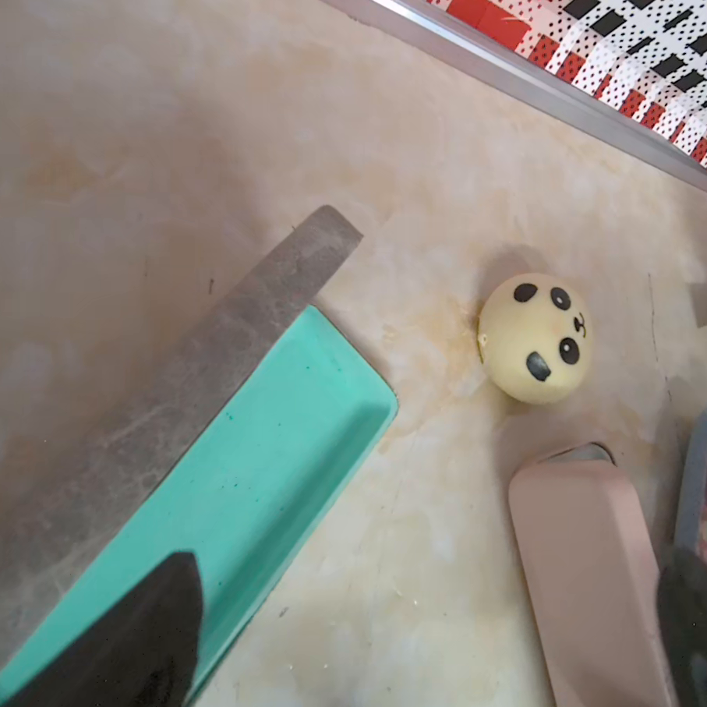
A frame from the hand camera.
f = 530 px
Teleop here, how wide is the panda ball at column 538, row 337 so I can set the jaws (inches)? Roughly 2.4 inches
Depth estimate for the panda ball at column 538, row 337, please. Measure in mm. Roughly 270 millimeters
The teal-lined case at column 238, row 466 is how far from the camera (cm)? Roughly 20.9 centimeters
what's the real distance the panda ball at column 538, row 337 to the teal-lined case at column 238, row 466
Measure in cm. Roughly 15.2 centimeters
